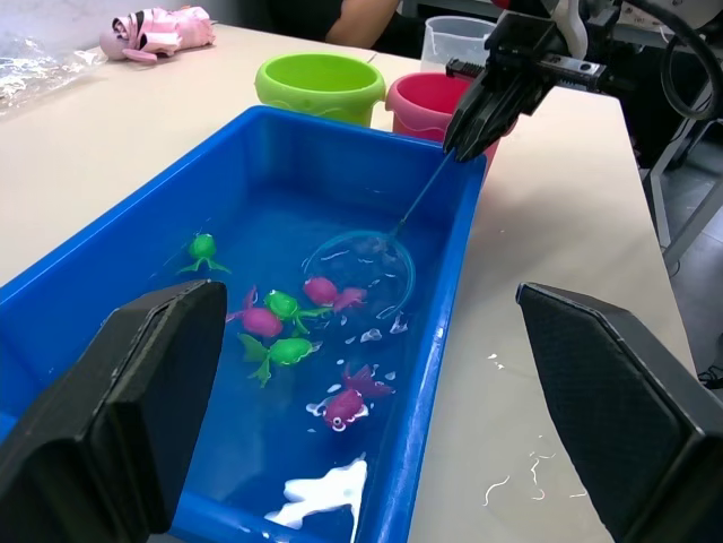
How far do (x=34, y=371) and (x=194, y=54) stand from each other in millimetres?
637

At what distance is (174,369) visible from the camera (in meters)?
0.068

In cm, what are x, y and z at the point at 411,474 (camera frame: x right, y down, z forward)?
(1.8, 7.0, 15.3)

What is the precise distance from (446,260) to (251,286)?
13.5cm

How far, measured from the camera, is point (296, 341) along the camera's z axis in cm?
25.8

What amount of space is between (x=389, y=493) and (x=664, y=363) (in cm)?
10.9

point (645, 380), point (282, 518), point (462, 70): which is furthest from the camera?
point (462, 70)

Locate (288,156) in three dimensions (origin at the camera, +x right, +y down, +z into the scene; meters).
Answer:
(-0.059, -0.096, 0.375)

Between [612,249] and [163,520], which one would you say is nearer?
[163,520]

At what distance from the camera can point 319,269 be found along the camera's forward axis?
1.040ft

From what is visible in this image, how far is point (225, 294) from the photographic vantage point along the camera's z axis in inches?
3.83

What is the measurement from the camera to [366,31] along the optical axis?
90.8 cm

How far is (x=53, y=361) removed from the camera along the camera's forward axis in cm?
22.1

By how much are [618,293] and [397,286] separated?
0.185 metres

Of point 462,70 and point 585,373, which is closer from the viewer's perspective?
point 585,373

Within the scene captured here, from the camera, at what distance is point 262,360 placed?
0.825ft

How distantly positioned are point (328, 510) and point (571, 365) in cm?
15.7

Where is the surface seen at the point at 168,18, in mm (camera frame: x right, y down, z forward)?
(-283, -376, 656)

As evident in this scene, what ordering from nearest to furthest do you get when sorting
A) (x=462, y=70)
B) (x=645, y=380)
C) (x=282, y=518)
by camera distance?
(x=645, y=380) → (x=282, y=518) → (x=462, y=70)

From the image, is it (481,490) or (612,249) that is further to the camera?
(612,249)

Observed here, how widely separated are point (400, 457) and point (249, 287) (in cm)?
17.4

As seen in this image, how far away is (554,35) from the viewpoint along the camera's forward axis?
0.275 m

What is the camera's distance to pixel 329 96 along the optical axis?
1.200 ft
